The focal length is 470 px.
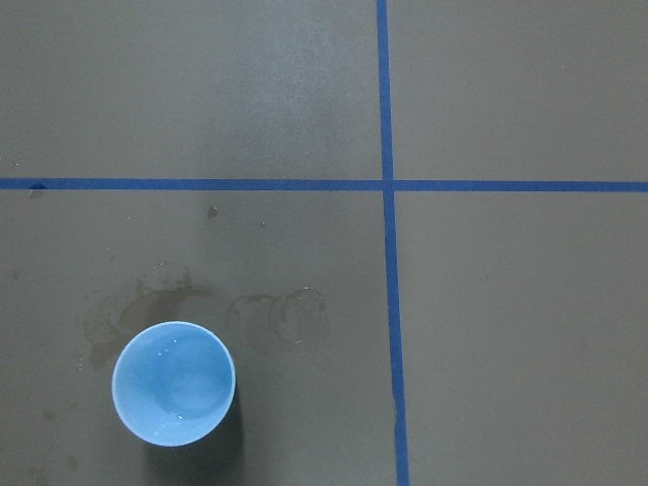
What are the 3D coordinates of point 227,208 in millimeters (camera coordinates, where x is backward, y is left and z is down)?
(-409, 85, -29)

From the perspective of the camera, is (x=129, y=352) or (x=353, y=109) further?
(x=353, y=109)

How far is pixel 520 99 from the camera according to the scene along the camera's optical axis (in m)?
0.446

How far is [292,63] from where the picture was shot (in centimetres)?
44.0

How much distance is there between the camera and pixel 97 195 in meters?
0.405

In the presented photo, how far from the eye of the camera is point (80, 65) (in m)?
0.428

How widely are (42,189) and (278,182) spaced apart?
20.5cm

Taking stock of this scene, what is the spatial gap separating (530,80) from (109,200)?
40.6cm

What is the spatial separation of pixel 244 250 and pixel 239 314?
0.055 metres

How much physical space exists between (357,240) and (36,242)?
27.3 cm

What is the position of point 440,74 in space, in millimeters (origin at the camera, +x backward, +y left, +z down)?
(-447, -112, -160)

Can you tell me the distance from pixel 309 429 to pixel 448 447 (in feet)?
0.375

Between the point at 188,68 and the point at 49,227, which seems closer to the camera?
the point at 49,227

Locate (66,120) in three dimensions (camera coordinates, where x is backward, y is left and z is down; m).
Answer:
(-0.417, 0.231, -0.108)

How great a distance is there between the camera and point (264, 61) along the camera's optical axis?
439 mm

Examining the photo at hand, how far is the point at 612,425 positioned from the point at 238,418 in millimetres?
313

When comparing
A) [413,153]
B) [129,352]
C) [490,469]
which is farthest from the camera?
[413,153]

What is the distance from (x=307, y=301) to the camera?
398mm

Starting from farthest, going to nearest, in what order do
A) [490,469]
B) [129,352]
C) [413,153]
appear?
[413,153], [490,469], [129,352]

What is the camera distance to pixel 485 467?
38.0 centimetres

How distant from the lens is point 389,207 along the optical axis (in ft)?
1.372

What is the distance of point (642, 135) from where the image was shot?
446 mm

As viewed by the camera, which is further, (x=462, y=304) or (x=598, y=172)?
(x=598, y=172)
